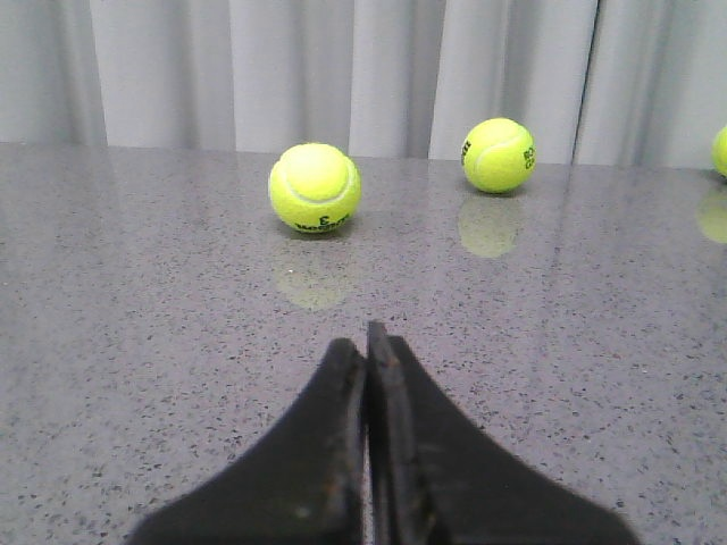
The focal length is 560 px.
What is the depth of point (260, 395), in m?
0.237
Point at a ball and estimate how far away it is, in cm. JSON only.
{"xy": [498, 148], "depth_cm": 47.3}
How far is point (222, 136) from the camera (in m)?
0.632
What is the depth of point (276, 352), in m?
0.266
